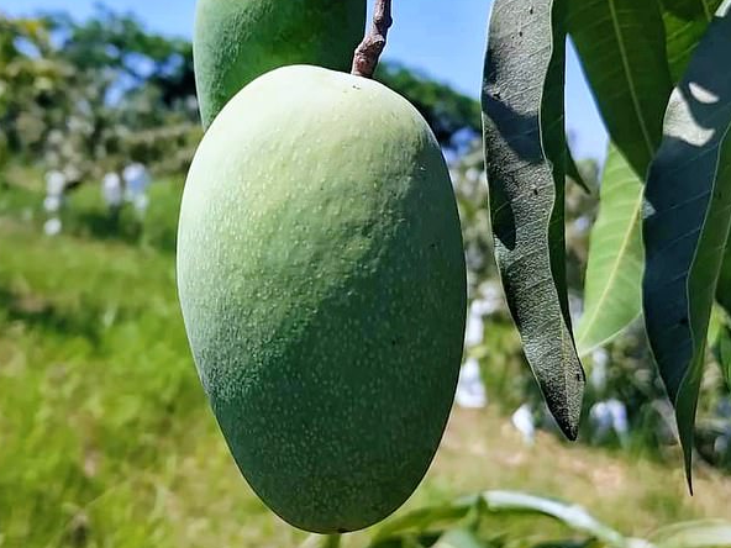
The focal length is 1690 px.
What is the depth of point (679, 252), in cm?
55.9
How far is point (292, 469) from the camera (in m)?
0.514
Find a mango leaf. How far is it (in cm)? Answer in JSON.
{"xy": [530, 156], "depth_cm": 56.0}
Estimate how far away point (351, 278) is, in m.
0.507
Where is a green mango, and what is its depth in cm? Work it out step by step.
Location: (325, 293)
Opposite edges: (306, 66), (341, 527)
Span in pixels = sqrt((341 - 306)^2 + (527 - 66)^2) = 462 px
Real span: about 14.2 cm
Depth = focal length * real span / span in pixels = 1690 * 14.2 / 462 = 51.9 cm
